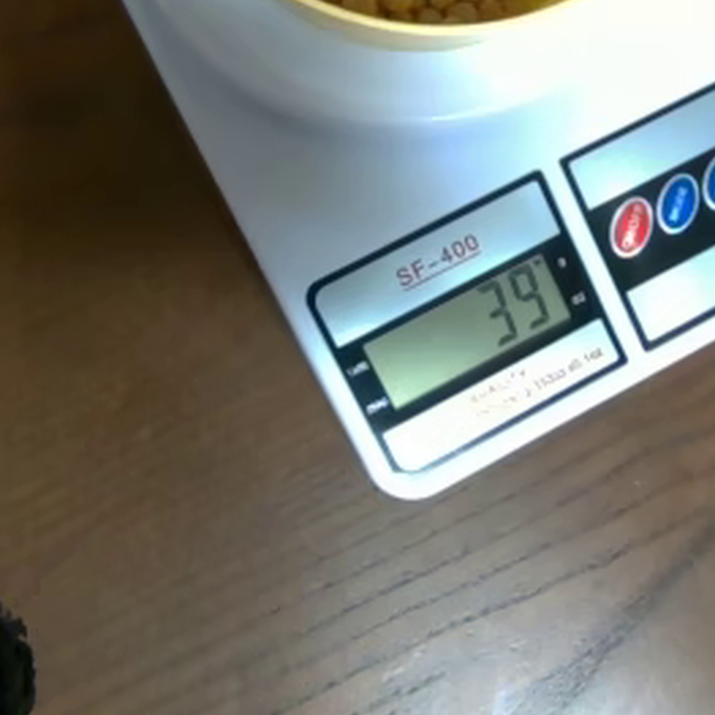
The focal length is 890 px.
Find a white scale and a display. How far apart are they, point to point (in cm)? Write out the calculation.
White scale: at (531, 205), depth ≈ 22.6 cm
Display: at (507, 308), depth ≈ 22.7 cm
Offset across the image ≈ 2.7 cm
Depth offset = 22.7 - 22.6 = 0.1 cm
Total distance = √(offset across the image² + depth offset²) = √(2.7² + 0.1²) = 2.7 cm
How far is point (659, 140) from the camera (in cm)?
23.1
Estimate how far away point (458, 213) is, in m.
0.222
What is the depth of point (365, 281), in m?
0.219
